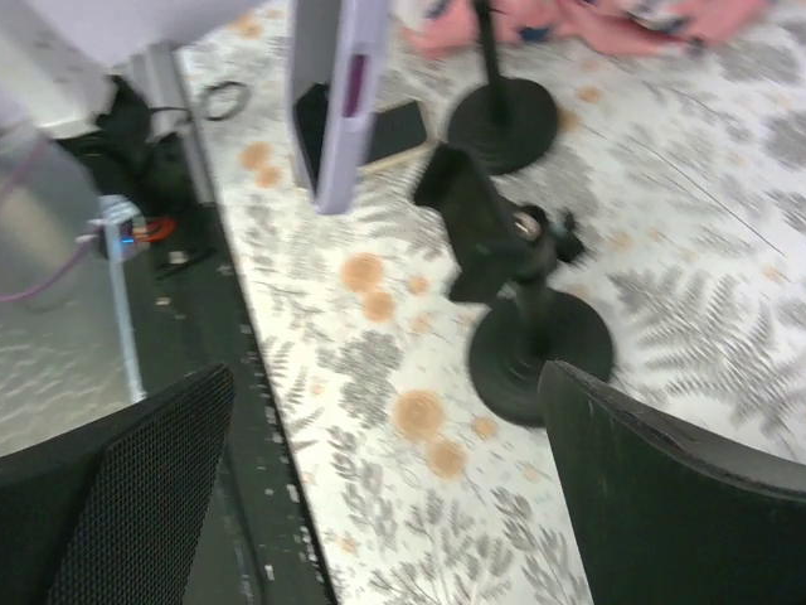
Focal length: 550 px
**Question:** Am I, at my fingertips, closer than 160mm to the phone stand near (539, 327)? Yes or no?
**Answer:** no

